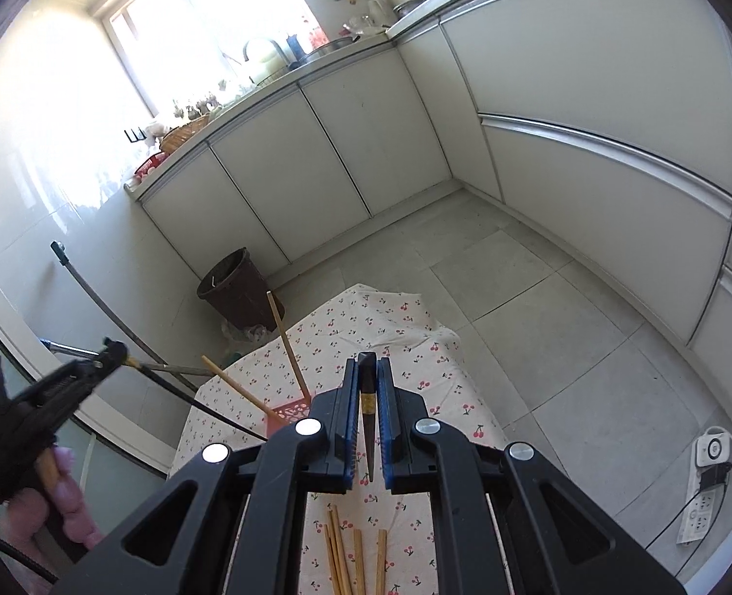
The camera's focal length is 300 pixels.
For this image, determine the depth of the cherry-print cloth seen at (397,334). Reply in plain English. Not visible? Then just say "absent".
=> Its depth is about 18.5 in.
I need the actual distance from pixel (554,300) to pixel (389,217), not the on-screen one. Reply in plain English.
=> They're about 31.4 in apart.
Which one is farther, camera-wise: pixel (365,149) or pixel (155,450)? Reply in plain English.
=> Pixel (365,149), it's more distant.
